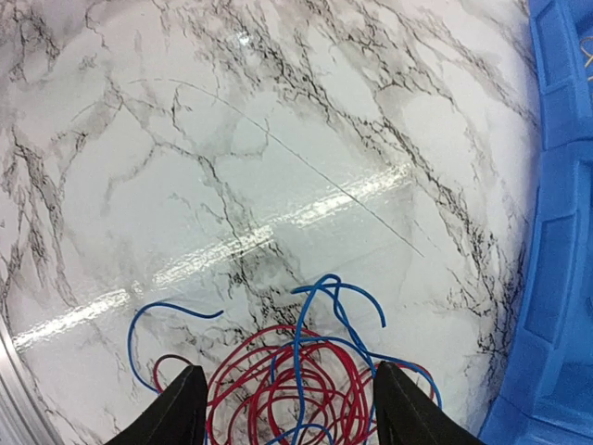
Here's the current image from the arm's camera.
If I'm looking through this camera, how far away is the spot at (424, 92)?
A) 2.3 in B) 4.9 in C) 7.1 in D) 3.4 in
C)
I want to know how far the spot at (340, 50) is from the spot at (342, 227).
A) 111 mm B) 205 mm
A)
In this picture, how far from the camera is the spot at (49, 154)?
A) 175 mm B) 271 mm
A)
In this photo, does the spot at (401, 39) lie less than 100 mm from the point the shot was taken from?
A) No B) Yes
A)
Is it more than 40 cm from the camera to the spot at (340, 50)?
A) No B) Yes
A)
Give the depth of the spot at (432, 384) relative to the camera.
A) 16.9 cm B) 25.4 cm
A)
